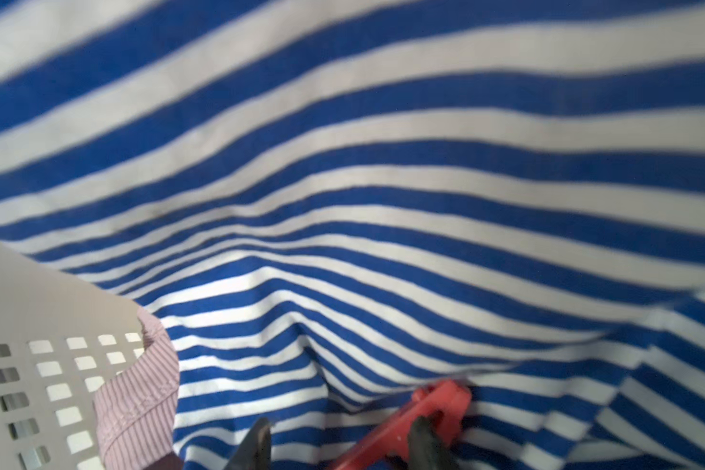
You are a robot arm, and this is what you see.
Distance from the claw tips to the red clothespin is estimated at 3.0 cm.
